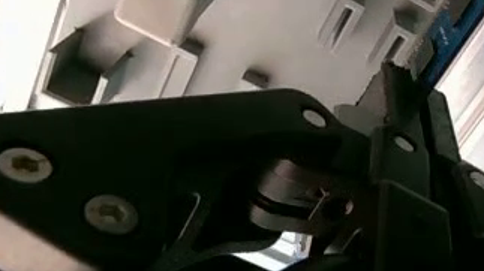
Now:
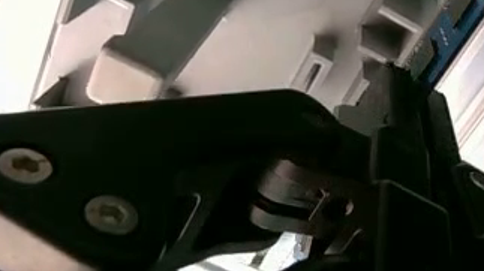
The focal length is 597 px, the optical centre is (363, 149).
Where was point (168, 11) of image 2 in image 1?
out of view
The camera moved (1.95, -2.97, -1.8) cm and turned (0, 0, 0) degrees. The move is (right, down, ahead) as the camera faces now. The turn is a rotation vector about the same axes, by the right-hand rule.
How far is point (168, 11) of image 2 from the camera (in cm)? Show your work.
In image 1: out of view, so can't triangulate
Depth ≈ 31.2 cm
